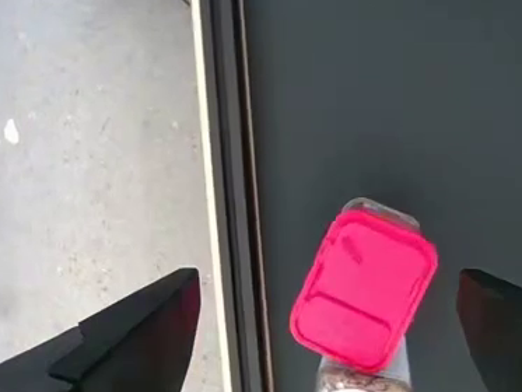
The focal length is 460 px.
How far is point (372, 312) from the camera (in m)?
0.19
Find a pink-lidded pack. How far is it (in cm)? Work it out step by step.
Location: (377, 262)
Edge pixels: (315, 261), (415, 309)
Size in pixels = √((415 - 315)² + (309 - 261)²) = 111 px
Physical size ≈ 4.7 cm
Depth = focal length × physical size / size in pixels = 460 × 4.7 / 111 = 19.5 cm
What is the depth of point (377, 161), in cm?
26.6
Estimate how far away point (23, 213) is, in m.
1.26
